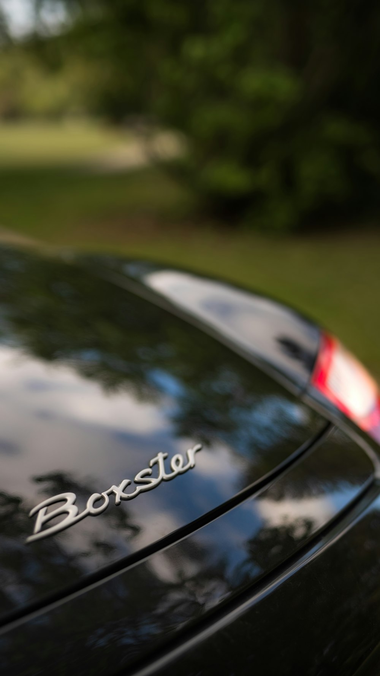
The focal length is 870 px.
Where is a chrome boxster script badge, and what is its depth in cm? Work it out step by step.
Position in the image: (118, 492)
Opposite edges: (26, 539), (201, 447)
Span in the image = √((201 − 26)² + (539 − 447)²) = 198 px
Physical span ≈ 16.5 cm
Depth = focal length × physical span ÷ span in the image = 870 × 16.5 ÷ 198 = 72.5 cm
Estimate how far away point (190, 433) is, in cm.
82.5
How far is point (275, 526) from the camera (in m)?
0.770
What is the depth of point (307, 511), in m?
0.793
